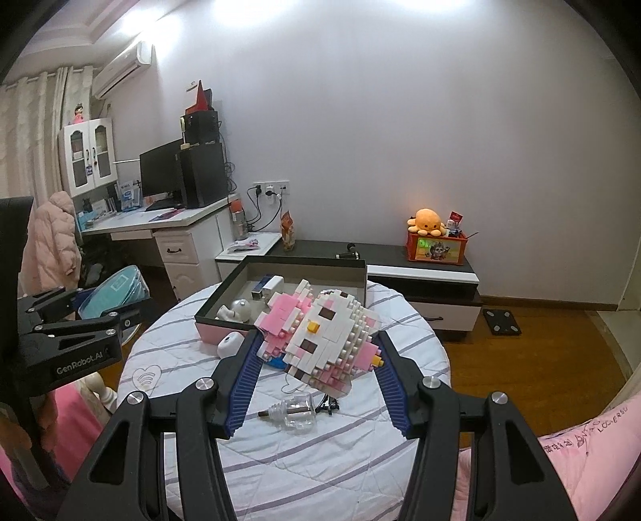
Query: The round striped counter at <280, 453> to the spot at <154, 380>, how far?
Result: 0.24 metres
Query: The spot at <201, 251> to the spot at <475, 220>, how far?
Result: 1.62 metres
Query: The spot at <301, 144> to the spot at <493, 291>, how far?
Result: 1.64 metres
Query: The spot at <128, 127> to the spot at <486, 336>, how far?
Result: 3.24 metres
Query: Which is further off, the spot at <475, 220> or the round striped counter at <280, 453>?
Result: the spot at <475, 220>
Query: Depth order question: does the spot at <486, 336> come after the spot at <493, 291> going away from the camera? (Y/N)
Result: N
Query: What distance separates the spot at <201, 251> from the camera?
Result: 1.25 metres
